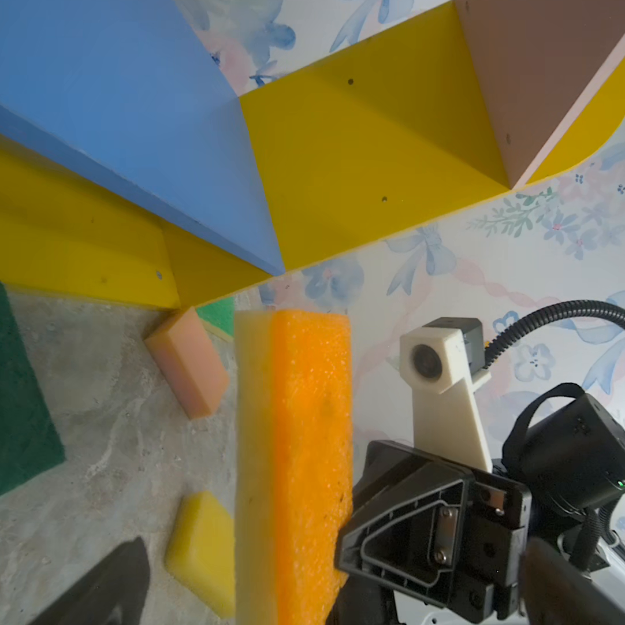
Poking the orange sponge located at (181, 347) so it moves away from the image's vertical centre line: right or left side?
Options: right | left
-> right
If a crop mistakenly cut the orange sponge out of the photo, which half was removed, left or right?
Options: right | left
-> left
